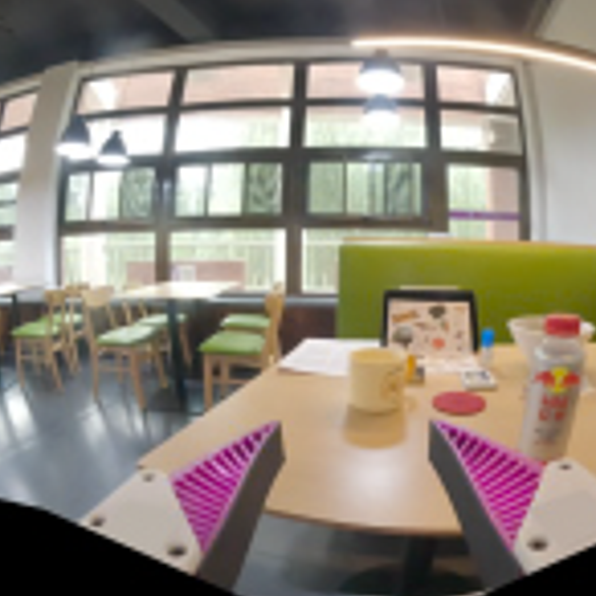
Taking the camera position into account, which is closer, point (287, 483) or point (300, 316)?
point (287, 483)

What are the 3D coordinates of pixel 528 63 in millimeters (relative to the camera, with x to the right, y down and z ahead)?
(2177, -2380, 2399)

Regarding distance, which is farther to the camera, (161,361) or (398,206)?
(398,206)

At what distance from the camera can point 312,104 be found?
307.3cm

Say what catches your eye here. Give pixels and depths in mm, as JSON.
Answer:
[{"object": "cup", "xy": [377, 381], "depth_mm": 502}]

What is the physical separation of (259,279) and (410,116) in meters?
2.137

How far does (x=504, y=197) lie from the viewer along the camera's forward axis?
2.896 meters

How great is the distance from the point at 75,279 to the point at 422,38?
3.967 metres

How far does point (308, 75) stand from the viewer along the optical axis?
305.2 centimetres

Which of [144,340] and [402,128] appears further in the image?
[402,128]

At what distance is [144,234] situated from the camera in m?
3.359

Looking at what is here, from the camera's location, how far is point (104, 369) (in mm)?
2763

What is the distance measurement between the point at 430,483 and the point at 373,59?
2279 millimetres

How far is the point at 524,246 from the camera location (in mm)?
1259

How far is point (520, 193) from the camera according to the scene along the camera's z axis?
2.850m

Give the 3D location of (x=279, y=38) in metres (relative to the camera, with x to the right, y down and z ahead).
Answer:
(-0.308, -2.541, 2.846)

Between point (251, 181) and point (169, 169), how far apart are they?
875mm

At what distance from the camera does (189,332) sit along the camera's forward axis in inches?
121.41
